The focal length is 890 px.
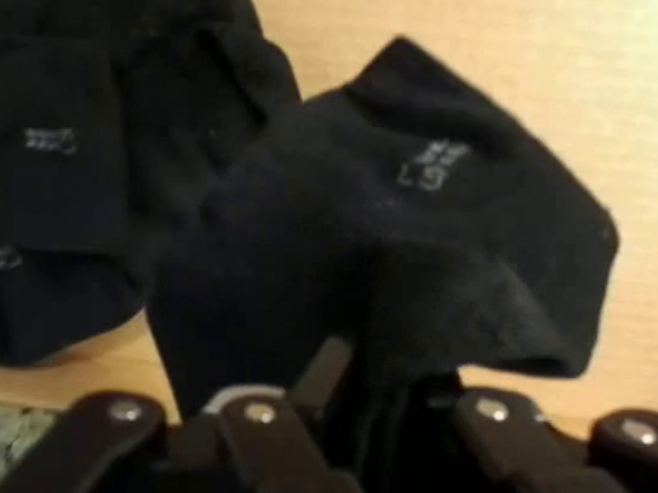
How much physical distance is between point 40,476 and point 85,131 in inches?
10.50

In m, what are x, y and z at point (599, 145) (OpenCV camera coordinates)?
(0.106, -0.039, 0.373)

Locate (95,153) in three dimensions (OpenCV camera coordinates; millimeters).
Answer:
(-95, -38, 356)

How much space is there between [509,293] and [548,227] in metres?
0.019

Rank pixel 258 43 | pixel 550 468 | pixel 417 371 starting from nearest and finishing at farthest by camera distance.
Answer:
pixel 550 468 → pixel 417 371 → pixel 258 43

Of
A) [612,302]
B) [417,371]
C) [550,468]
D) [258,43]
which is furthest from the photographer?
[612,302]

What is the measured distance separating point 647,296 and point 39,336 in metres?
0.260

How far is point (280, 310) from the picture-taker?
0.169m

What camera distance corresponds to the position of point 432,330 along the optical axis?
0.497 feet

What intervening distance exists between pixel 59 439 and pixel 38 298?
0.277 m

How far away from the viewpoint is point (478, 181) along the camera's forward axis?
171 millimetres

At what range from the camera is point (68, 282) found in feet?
1.227

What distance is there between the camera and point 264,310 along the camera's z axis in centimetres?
17.0

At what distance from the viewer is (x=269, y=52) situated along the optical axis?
0.352 meters

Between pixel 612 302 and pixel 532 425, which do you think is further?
pixel 612 302

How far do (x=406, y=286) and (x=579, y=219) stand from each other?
3.8 cm

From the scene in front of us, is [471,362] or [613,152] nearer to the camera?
[471,362]

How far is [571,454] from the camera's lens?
4.78 inches

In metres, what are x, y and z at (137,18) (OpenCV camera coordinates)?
(-0.075, -0.089, 0.347)

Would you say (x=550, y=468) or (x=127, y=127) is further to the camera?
(x=127, y=127)

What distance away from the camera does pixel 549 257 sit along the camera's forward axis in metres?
0.168

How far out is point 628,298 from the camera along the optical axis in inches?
15.40

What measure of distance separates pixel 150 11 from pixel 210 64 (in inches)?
1.21
